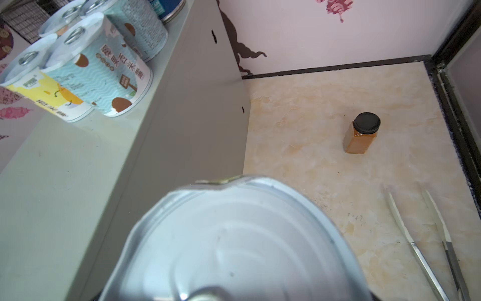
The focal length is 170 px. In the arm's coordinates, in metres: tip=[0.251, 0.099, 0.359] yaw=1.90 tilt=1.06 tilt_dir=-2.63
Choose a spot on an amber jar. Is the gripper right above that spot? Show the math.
Amber jar: at (361, 134)
Spot straight below the gripper: (281, 252)
Gap right in the picture: about 0.200 m
Gap up in the picture: about 0.190 m
Picture right, in the arm's axes = (cos(yaw), sin(yaw)) = (cos(1.90), sin(1.90)) = (-0.323, 0.946)
Picture up, in the arm's axes = (-sin(yaw), cos(yaw)) = (-0.946, -0.323)
Move = gap right * picture right + gap up * picture up = 0.200 * (-0.323, 0.946) + 0.190 * (-0.946, -0.323) = (-0.244, 0.128) m
New position = tip + move = (0.251, 0.099) + (-0.244, 0.128) = (0.007, 0.227) m
Distance to move = sqrt((-0.244)^2 + 0.128^2) = 0.276 m
Lined up (within 0.02 m)? 0.276 >= 0.02, so no
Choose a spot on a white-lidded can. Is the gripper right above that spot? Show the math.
White-lidded can: at (284, 242)
Spot straight below the gripper: (281, 252)
Gap right in the picture: about 0.030 m
Gap up in the picture: about -0.004 m
Picture right, in the arm's axes = (cos(yaw), sin(yaw)) = (cos(1.90), sin(1.90)) = (-0.323, 0.946)
Picture up, in the arm's axes = (-sin(yaw), cos(yaw)) = (-0.946, -0.323)
Move = gap right * picture right + gap up * picture up = 0.030 * (-0.323, 0.946) + (-0.004) * (-0.946, -0.323) = (-0.006, 0.030) m
New position = tip + move = (0.251, 0.099) + (-0.006, 0.030) = (0.245, 0.129) m
Distance to move = sqrt((-0.006)^2 + 0.030^2) = 0.031 m
Lined up (within 0.02 m)? 0.031 >= 0.02, so no
